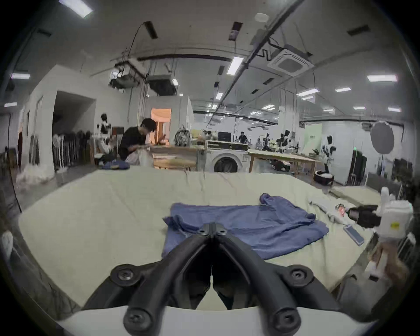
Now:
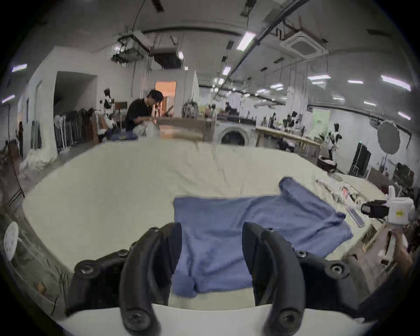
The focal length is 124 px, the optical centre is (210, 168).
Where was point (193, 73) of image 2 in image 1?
[187, 99]
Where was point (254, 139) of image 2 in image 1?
[246, 163]
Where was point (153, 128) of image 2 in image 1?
[146, 156]
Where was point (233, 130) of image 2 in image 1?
[226, 156]
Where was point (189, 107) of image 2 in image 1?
[181, 135]
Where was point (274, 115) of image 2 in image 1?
[268, 136]
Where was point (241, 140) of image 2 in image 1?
[234, 166]
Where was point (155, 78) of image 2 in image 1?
[151, 105]
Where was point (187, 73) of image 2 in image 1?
[181, 100]
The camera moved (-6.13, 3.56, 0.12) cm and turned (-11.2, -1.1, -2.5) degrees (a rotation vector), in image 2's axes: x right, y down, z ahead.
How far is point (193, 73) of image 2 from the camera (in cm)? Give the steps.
Same point in image 1: (187, 99)
Lens distortion: too large to triangulate
Estimated depth ≈ 507.4 cm
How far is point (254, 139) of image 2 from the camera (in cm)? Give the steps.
Same point in image 1: (246, 163)
Lens distortion: small
Without the rotation = (246, 163) rotated by (11.2, 1.1, 2.5) degrees = (250, 140)
Disparity in x = 250 − 254 = -4 px, too small to triangulate
Estimated depth ≈ 171.7 cm
